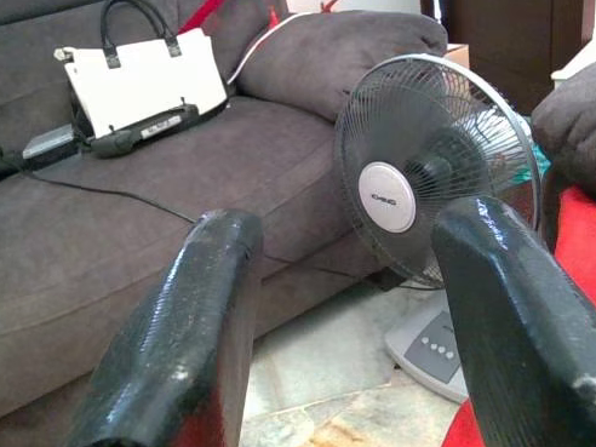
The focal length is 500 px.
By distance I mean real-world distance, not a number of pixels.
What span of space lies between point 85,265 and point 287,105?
0.487 meters

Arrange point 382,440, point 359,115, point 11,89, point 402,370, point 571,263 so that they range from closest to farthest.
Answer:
1. point 571,263
2. point 359,115
3. point 382,440
4. point 402,370
5. point 11,89

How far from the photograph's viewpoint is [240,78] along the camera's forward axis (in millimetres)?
1188

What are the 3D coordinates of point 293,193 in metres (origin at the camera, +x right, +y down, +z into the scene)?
(-0.007, -0.052, 0.833)

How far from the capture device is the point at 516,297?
0.221ft

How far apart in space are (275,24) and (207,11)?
194 mm

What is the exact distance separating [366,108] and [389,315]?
1.640ft

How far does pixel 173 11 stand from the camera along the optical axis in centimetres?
114.4

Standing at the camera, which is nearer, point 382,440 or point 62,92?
point 382,440

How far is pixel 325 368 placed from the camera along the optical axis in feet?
3.135

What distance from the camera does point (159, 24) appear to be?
3.632 ft

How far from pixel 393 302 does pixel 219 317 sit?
103.6 centimetres

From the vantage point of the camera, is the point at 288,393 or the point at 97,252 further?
the point at 288,393

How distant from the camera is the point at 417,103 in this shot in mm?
626

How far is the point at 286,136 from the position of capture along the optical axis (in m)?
0.871

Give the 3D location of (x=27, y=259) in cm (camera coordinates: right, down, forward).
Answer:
(-39.3, 5.2, 73.1)

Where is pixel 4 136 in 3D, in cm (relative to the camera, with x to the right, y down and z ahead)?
(-60.8, -18.2, 102.9)

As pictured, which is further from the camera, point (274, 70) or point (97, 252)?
point (274, 70)

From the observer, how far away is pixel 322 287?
3.161 feet

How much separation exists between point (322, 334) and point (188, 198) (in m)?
0.425

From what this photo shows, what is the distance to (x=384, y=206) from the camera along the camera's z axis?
0.679 metres

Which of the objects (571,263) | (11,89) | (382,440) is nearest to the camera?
(571,263)

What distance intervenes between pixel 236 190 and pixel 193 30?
44.6 centimetres
